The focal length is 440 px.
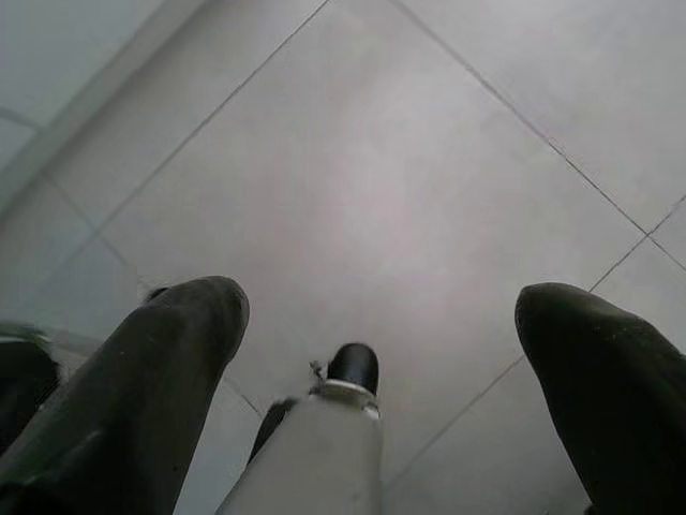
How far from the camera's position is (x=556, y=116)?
1.924 feet

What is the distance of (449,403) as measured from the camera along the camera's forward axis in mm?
584

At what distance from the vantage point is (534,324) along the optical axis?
94mm

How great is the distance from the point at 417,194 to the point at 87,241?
48.5 centimetres

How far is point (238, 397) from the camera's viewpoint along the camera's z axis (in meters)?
0.604

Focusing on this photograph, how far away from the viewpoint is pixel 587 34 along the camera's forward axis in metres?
0.588

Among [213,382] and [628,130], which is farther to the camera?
[628,130]

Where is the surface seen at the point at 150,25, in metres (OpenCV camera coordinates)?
(-0.272, -0.320, 0.610)

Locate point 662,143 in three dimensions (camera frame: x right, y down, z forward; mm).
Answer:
(426, -145, 576)

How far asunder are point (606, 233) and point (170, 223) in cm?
60.1

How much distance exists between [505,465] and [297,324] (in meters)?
0.335

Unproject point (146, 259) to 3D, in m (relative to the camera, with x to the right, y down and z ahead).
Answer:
(-0.284, 0.010, 0.625)

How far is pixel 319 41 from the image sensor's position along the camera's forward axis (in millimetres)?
616

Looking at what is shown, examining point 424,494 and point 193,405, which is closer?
point 193,405

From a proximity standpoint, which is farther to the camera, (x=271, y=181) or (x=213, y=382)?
(x=271, y=181)

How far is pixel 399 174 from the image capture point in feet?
1.962

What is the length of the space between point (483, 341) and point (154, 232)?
48.6cm

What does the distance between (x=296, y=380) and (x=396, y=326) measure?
0.156 meters

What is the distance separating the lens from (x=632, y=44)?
0.583m

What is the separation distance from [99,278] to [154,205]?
0.136 metres

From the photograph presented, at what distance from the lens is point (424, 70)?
0.601 meters
